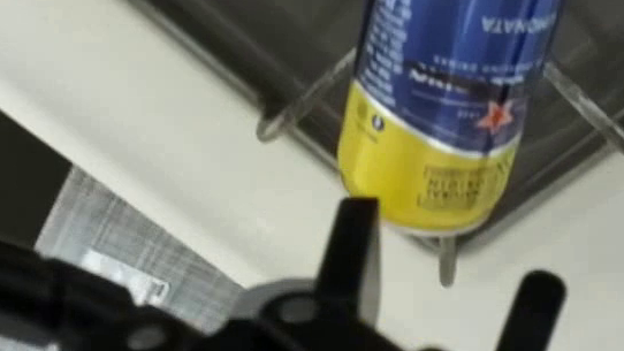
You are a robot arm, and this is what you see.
The spot at pixel x=328, y=100 has a depth from the camera of 36.1 cm.
Checking the spot at pixel x=491, y=265 against the spot at pixel x=602, y=76, the one with less depth is the spot at pixel x=602, y=76.
The spot at pixel x=189, y=22 sits 34.5 cm from the camera.
The distance between the camera and the spot at pixel x=564, y=318 comes out to 40.5 cm.
